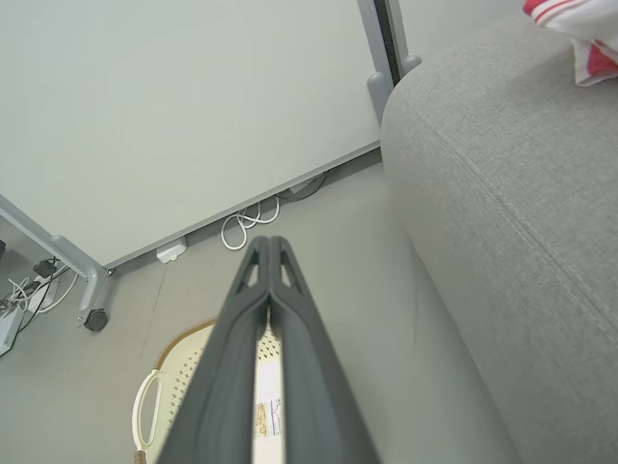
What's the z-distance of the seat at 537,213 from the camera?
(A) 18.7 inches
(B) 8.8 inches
B

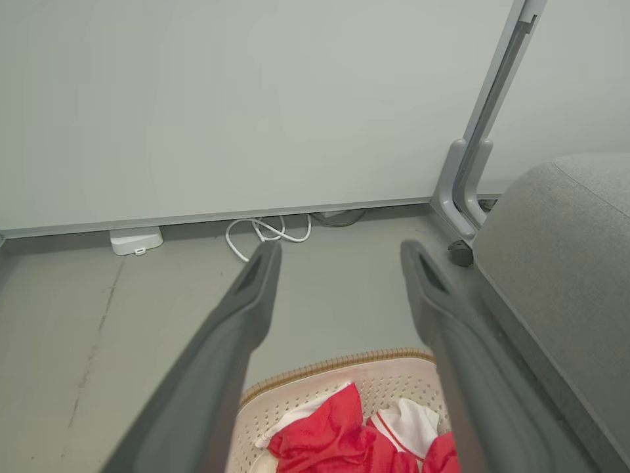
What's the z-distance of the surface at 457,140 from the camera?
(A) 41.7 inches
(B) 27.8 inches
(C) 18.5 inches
B

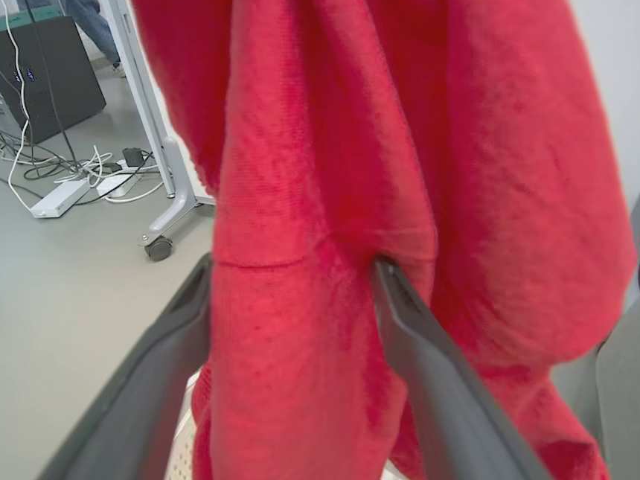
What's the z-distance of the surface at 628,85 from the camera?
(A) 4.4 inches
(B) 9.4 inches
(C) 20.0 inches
C

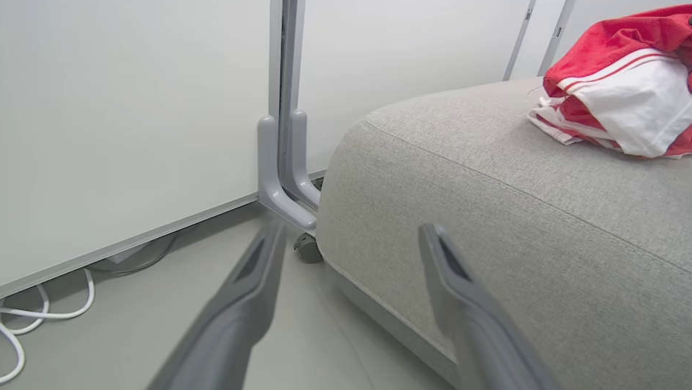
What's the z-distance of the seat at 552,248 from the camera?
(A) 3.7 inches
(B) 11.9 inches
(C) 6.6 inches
B

